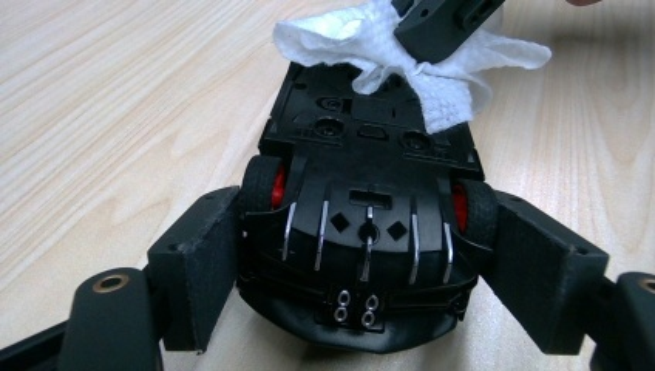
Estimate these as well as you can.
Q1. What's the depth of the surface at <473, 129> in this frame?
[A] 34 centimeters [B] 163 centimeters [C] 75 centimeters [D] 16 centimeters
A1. D

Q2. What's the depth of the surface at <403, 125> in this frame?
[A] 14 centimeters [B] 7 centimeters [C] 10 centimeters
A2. C

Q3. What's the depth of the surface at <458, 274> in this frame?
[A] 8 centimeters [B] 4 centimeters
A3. A

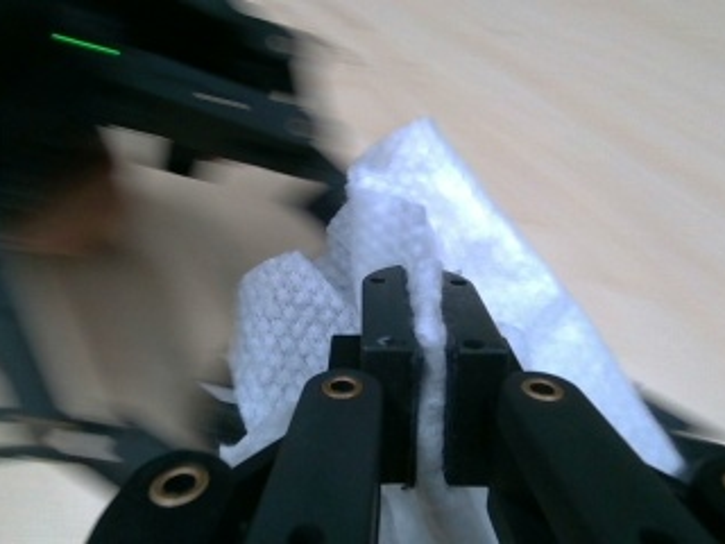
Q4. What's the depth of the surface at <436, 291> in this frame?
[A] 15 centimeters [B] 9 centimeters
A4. B

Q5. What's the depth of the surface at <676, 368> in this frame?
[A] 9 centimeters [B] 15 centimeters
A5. B

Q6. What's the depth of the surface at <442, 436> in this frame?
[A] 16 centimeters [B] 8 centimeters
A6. B

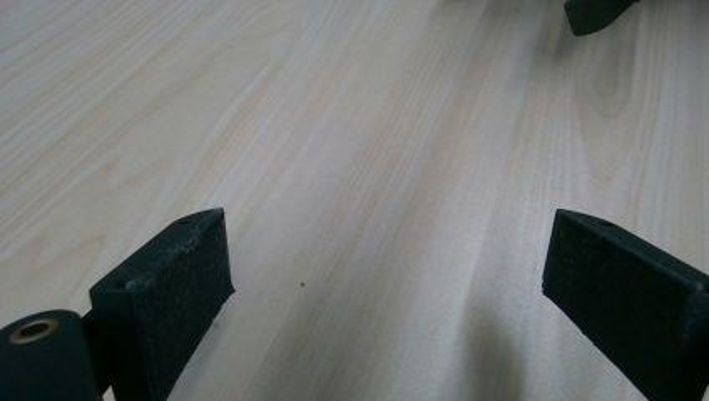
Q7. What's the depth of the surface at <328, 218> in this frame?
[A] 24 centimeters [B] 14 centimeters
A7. B

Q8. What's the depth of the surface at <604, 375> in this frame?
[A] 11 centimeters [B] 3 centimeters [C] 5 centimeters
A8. A

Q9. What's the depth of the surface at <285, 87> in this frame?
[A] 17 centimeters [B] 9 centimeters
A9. A

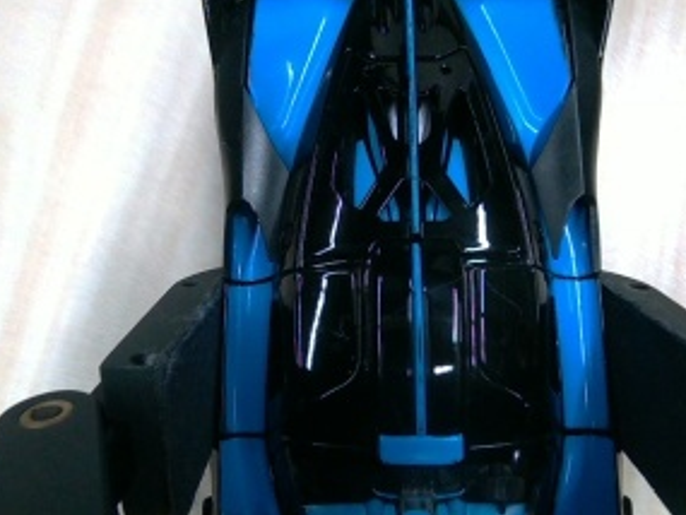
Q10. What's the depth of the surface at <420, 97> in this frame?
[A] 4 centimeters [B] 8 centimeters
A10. B

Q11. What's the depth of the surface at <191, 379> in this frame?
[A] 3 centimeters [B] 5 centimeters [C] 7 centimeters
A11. C

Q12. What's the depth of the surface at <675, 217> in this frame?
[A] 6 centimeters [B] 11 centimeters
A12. B

